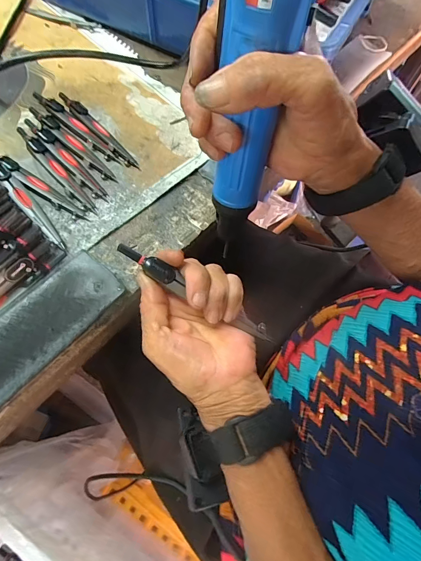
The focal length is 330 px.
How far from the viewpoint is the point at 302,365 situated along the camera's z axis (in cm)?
29.0

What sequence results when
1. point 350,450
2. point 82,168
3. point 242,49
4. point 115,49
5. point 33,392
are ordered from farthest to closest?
point 115,49 → point 82,168 → point 33,392 → point 350,450 → point 242,49

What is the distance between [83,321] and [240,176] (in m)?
0.164

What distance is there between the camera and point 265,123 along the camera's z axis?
181 millimetres

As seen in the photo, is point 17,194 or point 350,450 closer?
point 350,450

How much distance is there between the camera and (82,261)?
28.0cm

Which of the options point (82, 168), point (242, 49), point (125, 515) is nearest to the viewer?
point (242, 49)

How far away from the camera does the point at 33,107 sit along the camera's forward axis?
35.6 centimetres

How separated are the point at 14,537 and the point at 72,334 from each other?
0.694ft

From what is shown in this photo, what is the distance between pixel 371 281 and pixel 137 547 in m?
0.472

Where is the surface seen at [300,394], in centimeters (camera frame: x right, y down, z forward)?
(7.6, 9.6, 27.3)

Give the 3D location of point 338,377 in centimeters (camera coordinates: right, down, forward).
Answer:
(9.4, 7.1, 23.7)

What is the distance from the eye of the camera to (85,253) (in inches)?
11.18

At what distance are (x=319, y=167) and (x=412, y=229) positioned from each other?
100 mm

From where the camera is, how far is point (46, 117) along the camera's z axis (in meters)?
0.345

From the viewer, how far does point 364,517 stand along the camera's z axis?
0.168 m

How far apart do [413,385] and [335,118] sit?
0.162 metres

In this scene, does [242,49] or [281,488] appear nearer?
[242,49]

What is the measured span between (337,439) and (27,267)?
259 millimetres

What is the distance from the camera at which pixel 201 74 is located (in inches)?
6.64

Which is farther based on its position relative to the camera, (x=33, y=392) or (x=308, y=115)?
(x=33, y=392)

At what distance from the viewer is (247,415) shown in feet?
0.702

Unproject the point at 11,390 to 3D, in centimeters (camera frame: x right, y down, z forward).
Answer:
(-14.3, 7.9, 23.3)
